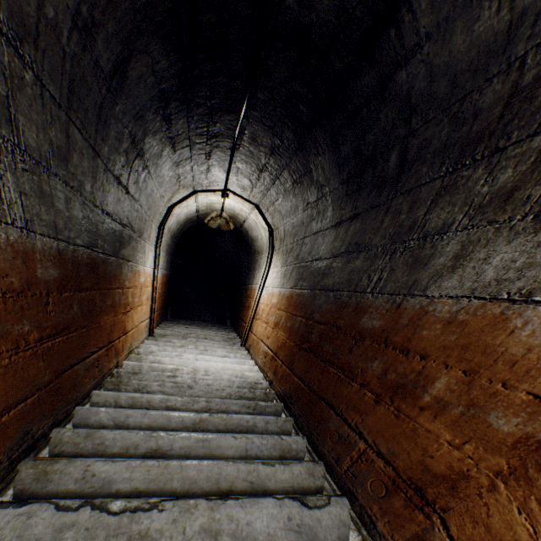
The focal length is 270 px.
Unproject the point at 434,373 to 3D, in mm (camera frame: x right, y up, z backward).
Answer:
(670, -421, -1108)

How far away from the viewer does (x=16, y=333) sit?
1166mm

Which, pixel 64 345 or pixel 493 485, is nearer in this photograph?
pixel 493 485

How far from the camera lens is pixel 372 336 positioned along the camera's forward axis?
60.3 inches

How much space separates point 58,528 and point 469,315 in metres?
1.84

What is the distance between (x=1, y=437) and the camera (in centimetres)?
119

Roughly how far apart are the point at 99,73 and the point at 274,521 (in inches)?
90.4

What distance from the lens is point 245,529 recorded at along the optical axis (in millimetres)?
1262

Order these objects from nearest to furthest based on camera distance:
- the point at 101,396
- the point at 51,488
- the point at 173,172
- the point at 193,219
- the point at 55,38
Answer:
the point at 55,38
the point at 51,488
the point at 101,396
the point at 173,172
the point at 193,219

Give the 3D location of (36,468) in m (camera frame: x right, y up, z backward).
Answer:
(-1.19, -1.01, -1.37)

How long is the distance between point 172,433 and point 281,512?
0.89 meters

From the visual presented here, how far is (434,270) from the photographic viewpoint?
1195mm

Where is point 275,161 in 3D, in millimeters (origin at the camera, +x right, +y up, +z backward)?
(52, 1027, -2557)

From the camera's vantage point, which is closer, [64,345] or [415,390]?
[415,390]

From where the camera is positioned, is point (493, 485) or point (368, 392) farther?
point (368, 392)

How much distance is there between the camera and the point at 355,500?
1.43 metres

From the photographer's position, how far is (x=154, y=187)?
2.74 m

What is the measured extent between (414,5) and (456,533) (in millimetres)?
1920

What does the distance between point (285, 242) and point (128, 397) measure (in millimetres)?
2364

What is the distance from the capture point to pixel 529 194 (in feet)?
2.90

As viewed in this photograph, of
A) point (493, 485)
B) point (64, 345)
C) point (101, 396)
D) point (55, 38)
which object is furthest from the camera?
point (101, 396)

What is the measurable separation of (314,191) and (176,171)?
1.47 meters

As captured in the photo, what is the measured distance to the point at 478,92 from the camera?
103 centimetres
